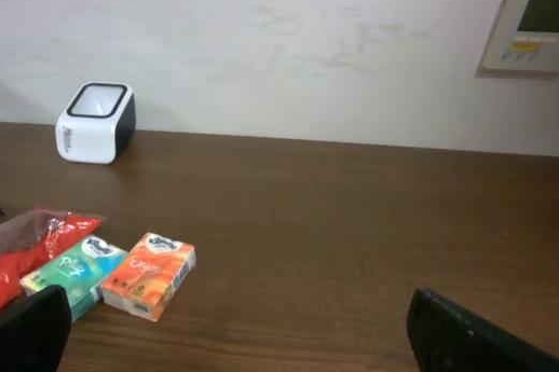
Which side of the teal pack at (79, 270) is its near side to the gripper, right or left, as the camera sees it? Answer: right
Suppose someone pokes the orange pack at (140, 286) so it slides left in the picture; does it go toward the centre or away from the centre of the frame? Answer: away from the centre
